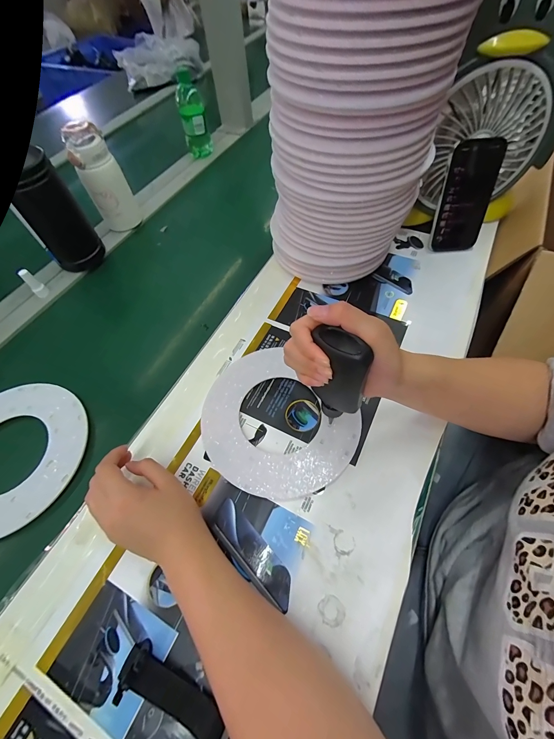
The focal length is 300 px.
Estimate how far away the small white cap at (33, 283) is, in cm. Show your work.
Opposite edges: (19, 270), (46, 297)
Real size parallel to the image plane ≈ 6.5 cm
Size in pixels = √((46 - 19)² + (297 - 270)²) = 38 px
Depth = focal length · real size / size in pixels = 300 · 6.5 / 38 = 51.3 cm
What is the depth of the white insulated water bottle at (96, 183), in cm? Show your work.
Opposite edges: (71, 121), (131, 230)
Real size parallel to the image plane ≈ 23.0 cm
Size in pixels = √((131 - 71)² + (230 - 121)²) = 124 px
Depth = focal length · real size / size in pixels = 300 · 23.0 / 124 = 55.6 cm
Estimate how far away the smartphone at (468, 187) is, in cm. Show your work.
Opposite edges: (483, 138), (445, 252)
Real size parallel to the image plane ≈ 18.9 cm
Size in pixels = √((483 - 445)² + (252 - 138)²) = 120 px
Depth = focal length · real size / size in pixels = 300 · 18.9 / 120 = 47.2 cm
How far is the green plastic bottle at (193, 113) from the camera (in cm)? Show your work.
Opposite edges: (181, 66), (204, 158)
Real size parallel to the image plane ≈ 21.7 cm
Size in pixels = √((204 - 181)² + (158 - 66)²) = 95 px
Depth = focal length · real size / size in pixels = 300 · 21.7 / 95 = 68.5 cm
